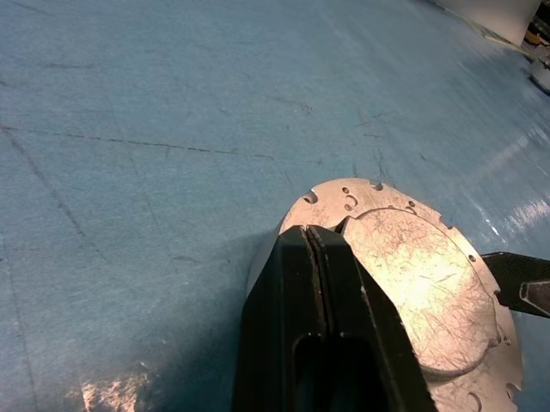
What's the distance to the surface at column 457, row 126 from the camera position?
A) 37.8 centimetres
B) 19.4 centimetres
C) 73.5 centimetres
A
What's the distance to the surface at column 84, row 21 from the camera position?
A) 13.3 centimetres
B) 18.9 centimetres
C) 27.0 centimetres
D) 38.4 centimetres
B
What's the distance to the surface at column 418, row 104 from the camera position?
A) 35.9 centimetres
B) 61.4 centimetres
A
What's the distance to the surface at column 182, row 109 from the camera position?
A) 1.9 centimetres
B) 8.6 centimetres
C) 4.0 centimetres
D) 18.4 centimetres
D
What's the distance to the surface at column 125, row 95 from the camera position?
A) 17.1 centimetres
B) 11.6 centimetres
A
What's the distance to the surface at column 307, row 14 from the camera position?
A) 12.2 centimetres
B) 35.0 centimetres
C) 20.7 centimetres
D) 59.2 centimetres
B
